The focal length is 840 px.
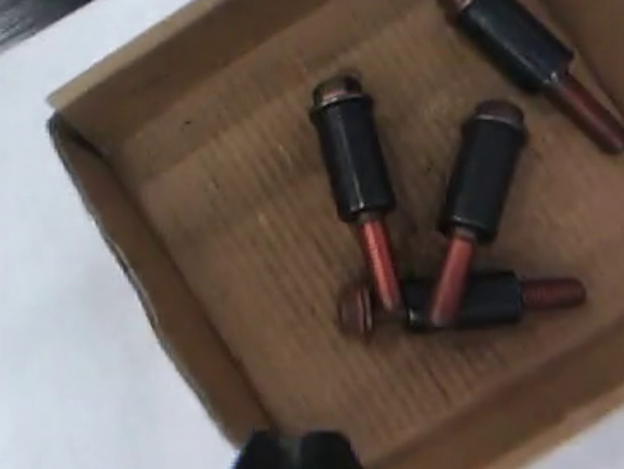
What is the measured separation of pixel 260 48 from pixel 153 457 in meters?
0.132

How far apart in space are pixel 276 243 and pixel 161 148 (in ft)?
0.154

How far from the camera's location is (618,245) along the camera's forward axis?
0.867 feet

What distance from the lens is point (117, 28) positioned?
265 mm

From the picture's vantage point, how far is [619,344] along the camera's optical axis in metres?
0.249

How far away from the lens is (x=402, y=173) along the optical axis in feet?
0.868

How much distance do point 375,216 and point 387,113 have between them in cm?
3.8

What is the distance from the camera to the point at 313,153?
265mm

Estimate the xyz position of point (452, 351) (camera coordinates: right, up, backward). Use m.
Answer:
(0.043, -0.036, -0.262)

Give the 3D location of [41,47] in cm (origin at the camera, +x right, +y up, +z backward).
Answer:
(-8.5, 5.9, -26.4)

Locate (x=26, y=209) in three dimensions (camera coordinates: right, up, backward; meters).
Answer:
(-0.089, 0.008, -0.262)

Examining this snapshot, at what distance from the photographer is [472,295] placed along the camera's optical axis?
0.248 m

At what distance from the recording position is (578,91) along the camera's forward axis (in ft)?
0.839

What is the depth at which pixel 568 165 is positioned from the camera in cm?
26.5

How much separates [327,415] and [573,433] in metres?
0.073

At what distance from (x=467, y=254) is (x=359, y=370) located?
50mm

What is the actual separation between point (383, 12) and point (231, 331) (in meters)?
0.110

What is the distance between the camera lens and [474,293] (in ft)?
0.812
